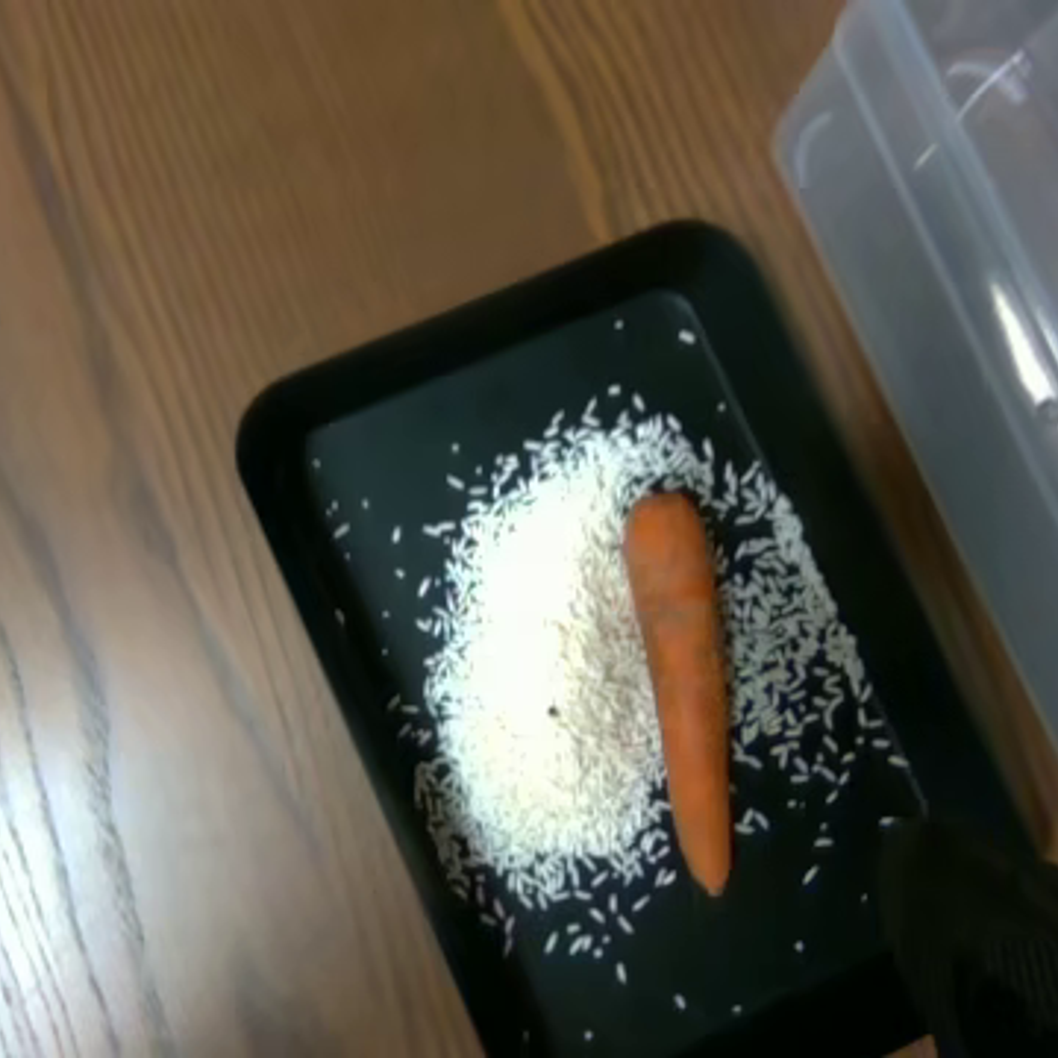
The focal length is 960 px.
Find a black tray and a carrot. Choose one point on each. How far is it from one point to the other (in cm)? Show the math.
Black tray: at (771, 953), depth ≈ 33.3 cm
Carrot: at (668, 545), depth ≈ 32.3 cm
Offset in the image plane ≈ 14.9 cm
Depth offset = 33.3 - 32.3 = 1.0 cm
Total distance = √(offset in the image plane² + depth offset²) = √(14.9² + 1.0²) = 14.9 cm
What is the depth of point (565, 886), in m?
0.33
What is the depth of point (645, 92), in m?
0.37
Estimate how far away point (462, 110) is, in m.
0.37
